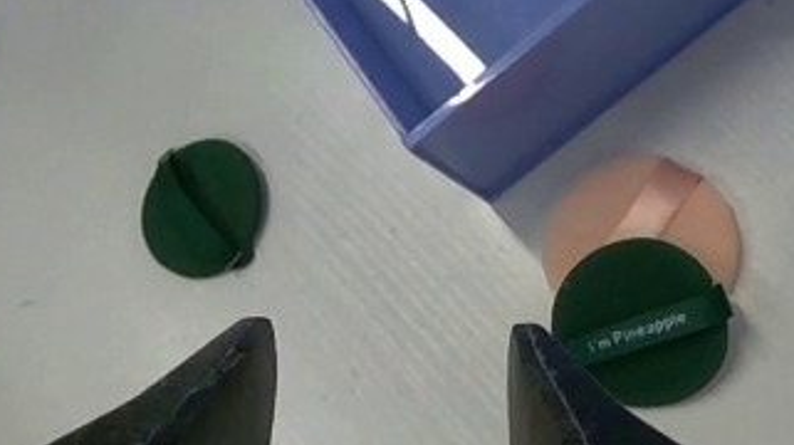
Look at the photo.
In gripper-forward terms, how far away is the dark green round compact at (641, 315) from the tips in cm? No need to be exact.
~8 cm
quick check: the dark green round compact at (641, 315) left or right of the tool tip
Right
